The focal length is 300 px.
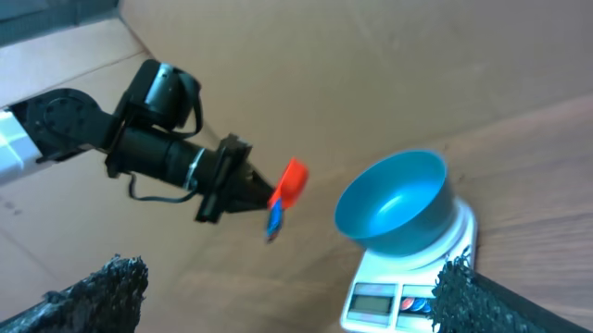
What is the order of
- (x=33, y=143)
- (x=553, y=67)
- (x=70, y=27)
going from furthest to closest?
(x=70, y=27) → (x=553, y=67) → (x=33, y=143)

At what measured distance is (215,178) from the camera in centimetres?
33.2

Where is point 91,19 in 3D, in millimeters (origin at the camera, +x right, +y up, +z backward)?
(-588, 422, -863)

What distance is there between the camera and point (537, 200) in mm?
366

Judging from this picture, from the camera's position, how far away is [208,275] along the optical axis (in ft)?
2.732

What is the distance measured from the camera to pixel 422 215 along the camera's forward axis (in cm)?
33.3

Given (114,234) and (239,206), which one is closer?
(239,206)

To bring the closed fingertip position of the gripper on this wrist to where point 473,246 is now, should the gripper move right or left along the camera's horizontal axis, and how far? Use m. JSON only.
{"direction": "right", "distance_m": 0.212}

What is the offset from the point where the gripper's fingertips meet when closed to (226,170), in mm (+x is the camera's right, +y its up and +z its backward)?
(-74, 29, -237)

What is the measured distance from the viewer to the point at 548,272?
29.7 cm

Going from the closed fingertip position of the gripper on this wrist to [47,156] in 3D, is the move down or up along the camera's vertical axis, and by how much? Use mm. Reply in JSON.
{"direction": "up", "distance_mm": 43}

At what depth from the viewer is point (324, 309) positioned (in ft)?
1.488

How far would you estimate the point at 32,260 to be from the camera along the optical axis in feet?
2.464

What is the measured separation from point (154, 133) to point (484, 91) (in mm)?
541

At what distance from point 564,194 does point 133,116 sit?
19.65 inches

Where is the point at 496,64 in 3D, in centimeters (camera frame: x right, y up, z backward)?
(33.9, 16.9, -49.9)

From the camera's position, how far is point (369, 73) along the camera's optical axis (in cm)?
62.3

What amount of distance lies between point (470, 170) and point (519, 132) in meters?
0.099

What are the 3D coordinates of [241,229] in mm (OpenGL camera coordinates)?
(-164, -202, -938)

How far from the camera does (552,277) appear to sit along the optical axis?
291 millimetres

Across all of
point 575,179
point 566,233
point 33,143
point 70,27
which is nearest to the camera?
point 33,143

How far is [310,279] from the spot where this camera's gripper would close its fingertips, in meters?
0.468

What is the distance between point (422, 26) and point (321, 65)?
0.724ft

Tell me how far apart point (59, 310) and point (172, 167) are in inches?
11.02

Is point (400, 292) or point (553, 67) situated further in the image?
point (553, 67)

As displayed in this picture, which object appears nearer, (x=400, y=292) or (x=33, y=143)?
(x=33, y=143)

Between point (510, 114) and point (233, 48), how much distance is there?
62.3 cm
